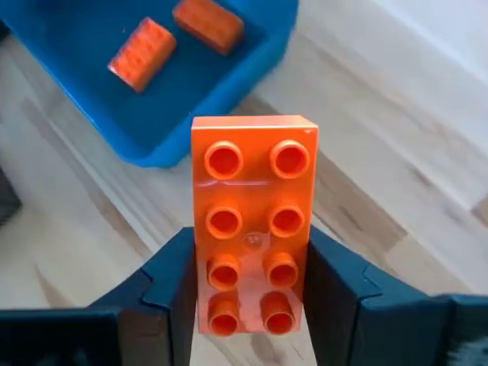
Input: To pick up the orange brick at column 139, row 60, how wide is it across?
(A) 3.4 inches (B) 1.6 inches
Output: (B) 1.6 inches
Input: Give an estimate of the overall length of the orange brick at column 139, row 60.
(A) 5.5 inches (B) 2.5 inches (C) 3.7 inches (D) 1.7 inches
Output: (B) 2.5 inches
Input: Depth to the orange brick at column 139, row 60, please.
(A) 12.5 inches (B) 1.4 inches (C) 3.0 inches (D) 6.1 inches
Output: (A) 12.5 inches
